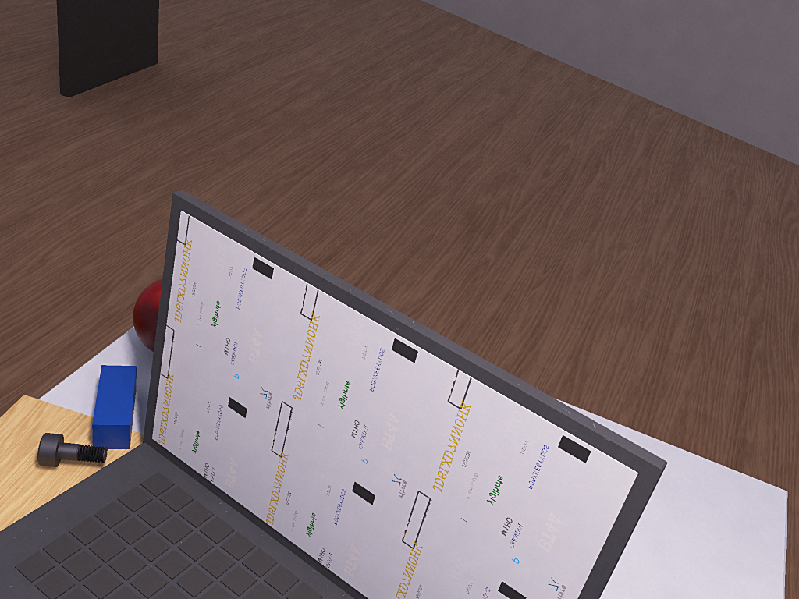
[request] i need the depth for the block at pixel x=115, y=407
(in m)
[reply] Approximately 0.63 metres
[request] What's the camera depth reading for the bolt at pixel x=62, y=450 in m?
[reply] Approximately 0.60 metres
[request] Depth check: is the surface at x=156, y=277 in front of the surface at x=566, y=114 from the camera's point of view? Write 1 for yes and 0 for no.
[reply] 1
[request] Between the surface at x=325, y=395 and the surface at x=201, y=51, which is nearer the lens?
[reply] The surface at x=325, y=395
